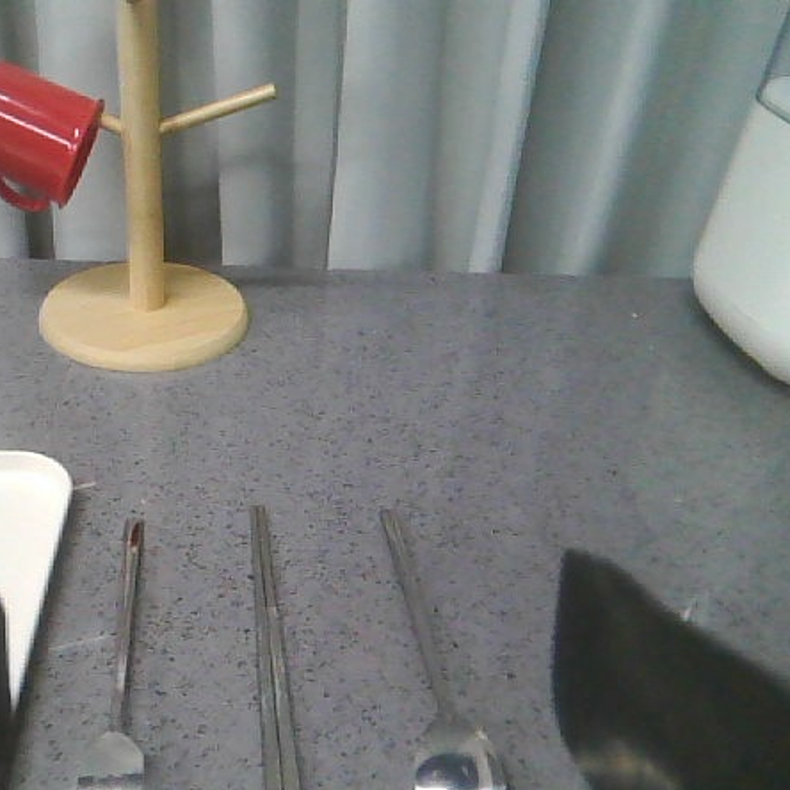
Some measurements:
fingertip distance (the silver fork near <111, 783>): 0.252 m
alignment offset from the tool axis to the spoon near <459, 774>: 0.070 m to the right and 0.184 m down
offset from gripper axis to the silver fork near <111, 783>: 0.064 m to the left and 0.180 m down
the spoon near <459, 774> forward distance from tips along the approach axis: 0.174 m
